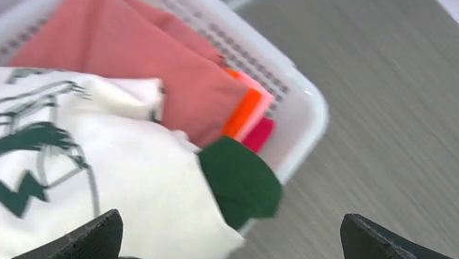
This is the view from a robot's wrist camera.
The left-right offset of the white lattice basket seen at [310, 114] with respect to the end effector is 6.7 cm right.
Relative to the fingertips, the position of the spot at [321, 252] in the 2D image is lower.
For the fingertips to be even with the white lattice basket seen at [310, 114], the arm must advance 18.1 cm.
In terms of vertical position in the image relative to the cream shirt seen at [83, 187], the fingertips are further down.
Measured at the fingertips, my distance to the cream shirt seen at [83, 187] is 11.5 cm.
